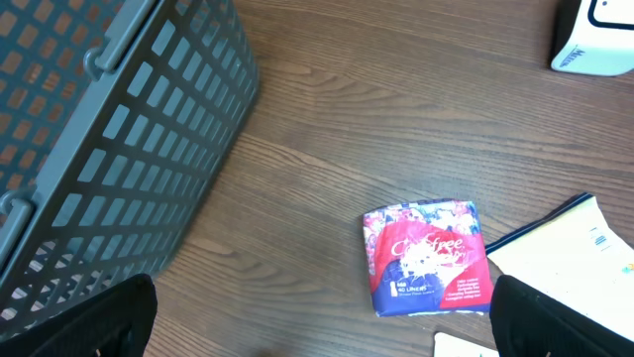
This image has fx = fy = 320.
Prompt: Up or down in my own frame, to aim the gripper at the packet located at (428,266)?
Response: Down

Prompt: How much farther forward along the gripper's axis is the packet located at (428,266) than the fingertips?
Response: 0.202 metres

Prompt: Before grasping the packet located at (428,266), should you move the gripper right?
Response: Yes

